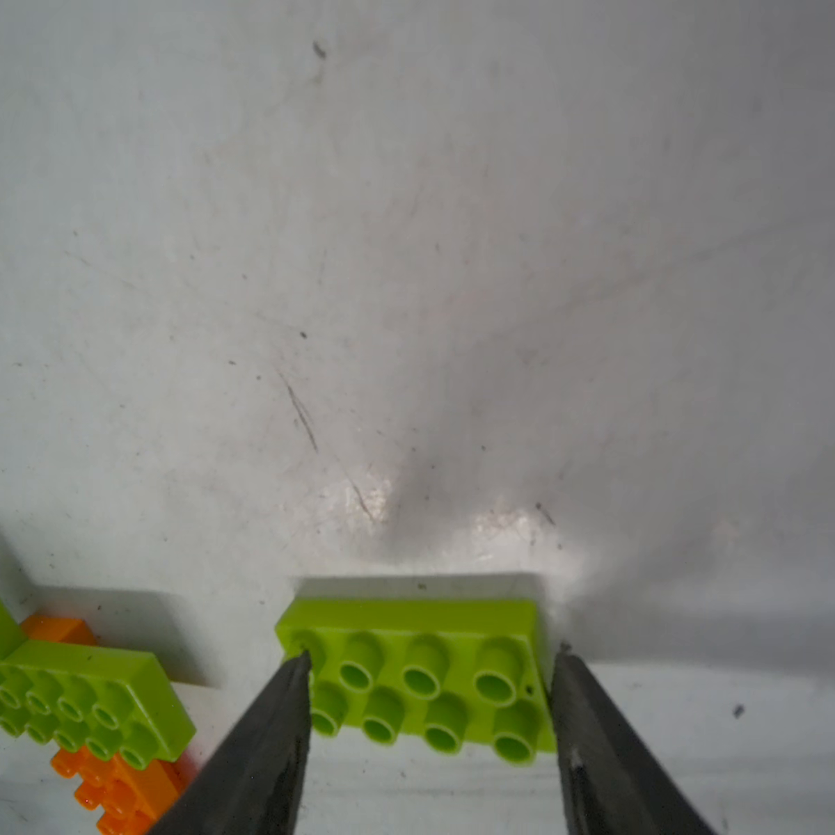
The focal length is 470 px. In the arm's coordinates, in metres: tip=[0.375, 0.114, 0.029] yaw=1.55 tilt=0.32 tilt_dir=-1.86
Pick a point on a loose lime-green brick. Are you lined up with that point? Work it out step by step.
Loose lime-green brick: at (433, 621)
Going straight down, the gripper lands at: (442, 676)
Offset right in the image ≈ -0.004 m
Offset up in the image ≈ 0.007 m
Image right, in the arm's axes = (cos(yaw), sin(yaw)) = (cos(1.55), sin(1.55)) = (0.021, 1.000)
Image up, in the arm's axes = (-sin(yaw), cos(yaw)) = (-1.000, 0.021)
Move = offset right × image right + offset up × image up = -0.004 × (0.021, 1.000) + 0.007 × (-1.000, 0.021) = (-0.007, -0.004) m
Target = tip + move = (0.375, 0.114) + (-0.007, -0.004) = (0.368, 0.110) m
Distance to move = √((-0.007)² + (-0.004)²) = 0.008 m
Lined up (within 0.02 m)? 0.008 < 0.02, so yes
